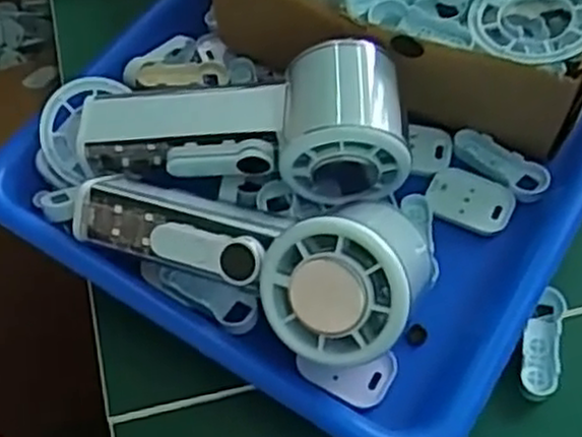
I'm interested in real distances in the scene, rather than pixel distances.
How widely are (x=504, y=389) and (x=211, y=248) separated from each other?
0.440ft

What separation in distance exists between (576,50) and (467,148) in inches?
2.84

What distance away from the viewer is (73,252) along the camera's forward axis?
1.122 ft

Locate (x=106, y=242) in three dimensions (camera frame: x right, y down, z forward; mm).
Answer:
(-84, 11, 346)

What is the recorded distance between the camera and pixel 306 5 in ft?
1.204

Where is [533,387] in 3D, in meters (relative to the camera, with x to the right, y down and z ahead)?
(0.100, 0.070, 0.329)

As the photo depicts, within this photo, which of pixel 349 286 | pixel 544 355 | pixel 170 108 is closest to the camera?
pixel 349 286

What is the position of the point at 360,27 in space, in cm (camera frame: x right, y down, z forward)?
(3.1, -8.7, 35.5)

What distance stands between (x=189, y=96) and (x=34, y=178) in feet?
0.299

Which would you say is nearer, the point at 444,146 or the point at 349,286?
the point at 349,286

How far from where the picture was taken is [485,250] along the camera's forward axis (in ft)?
1.199

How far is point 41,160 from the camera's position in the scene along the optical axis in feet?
1.248

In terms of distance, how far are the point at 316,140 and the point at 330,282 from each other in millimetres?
68

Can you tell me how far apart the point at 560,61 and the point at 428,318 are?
0.124 metres

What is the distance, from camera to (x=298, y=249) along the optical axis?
0.298 m

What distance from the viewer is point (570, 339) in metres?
0.344

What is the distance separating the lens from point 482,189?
38.2 cm

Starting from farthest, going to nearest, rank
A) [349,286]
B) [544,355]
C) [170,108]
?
[170,108] → [544,355] → [349,286]

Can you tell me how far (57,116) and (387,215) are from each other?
6.92 inches

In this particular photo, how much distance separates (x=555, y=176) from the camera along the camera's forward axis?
378 millimetres

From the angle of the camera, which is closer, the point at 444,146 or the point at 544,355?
the point at 544,355

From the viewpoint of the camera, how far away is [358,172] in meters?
0.350

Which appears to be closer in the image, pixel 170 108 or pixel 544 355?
pixel 544 355
